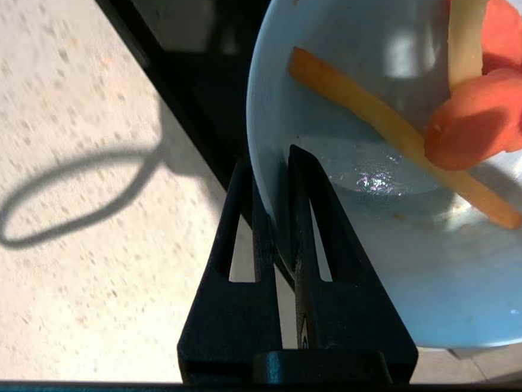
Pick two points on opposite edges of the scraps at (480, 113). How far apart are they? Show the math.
True size ≈ 2.6 cm
Opposite edges: (468, 80), (495, 154)
Apparent size = sqrt((495 - 468)^2 + (154 - 80)^2) = 79 px
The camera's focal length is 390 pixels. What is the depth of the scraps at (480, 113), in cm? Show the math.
Distance = focal length * true size / apparent size = 390 * 2.6 / 79 = 12.8 cm
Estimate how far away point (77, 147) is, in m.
0.17
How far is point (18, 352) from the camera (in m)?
0.25
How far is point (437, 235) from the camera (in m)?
0.15
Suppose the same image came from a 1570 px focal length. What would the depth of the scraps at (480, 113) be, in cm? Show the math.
Distance = focal length * true size / apparent size = 1570 * 2.6 / 79 = 51.7 cm
